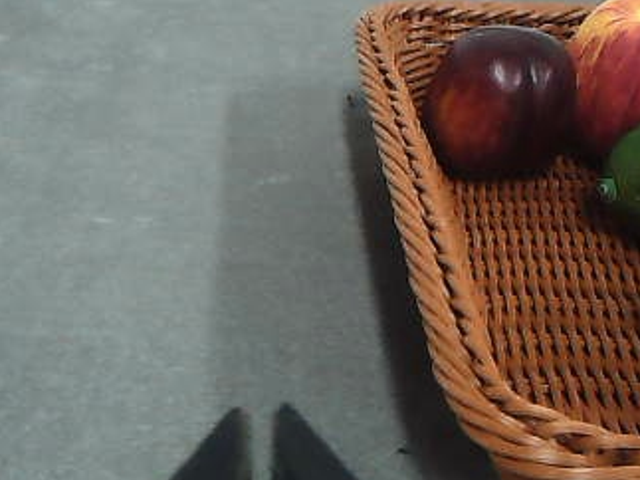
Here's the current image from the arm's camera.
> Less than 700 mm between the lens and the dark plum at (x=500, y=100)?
yes
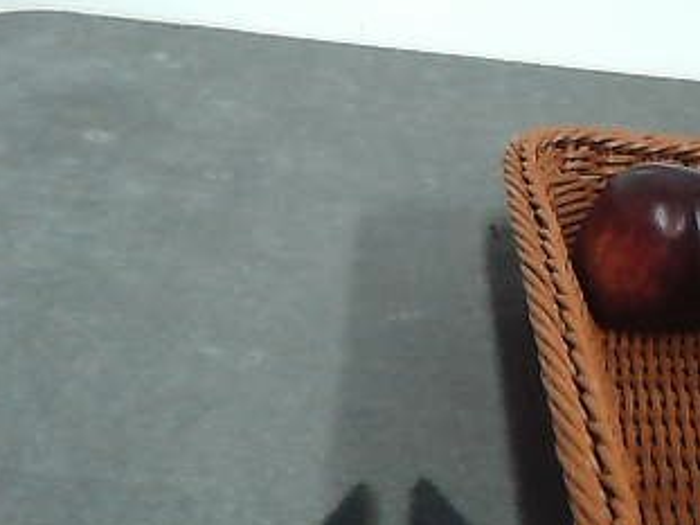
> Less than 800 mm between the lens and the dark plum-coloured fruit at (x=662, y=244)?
yes
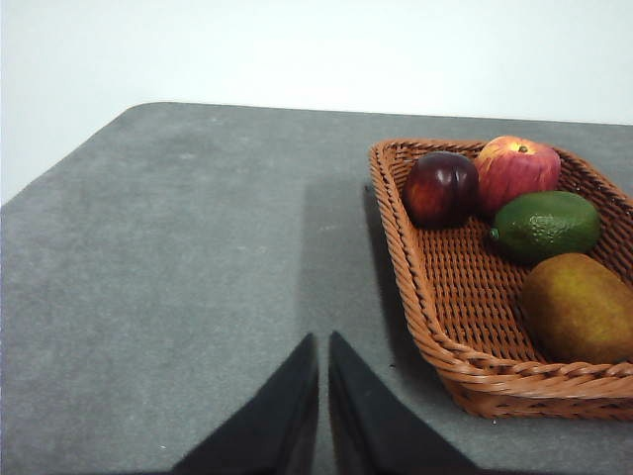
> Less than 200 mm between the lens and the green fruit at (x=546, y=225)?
no
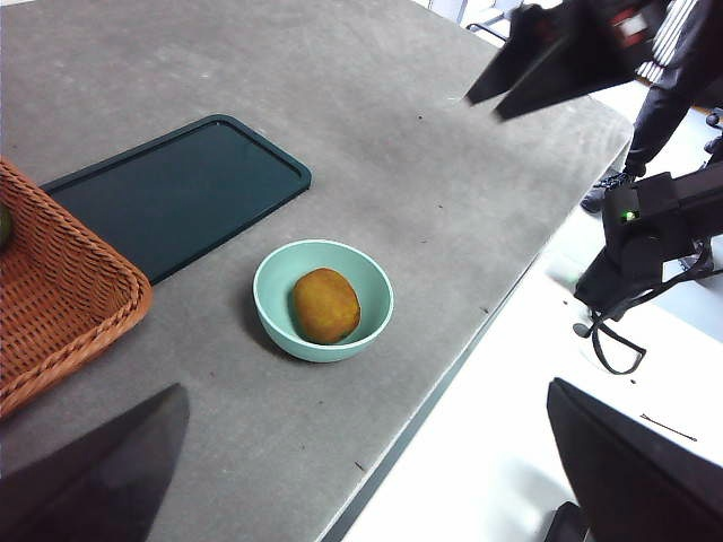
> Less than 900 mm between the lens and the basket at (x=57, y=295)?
yes
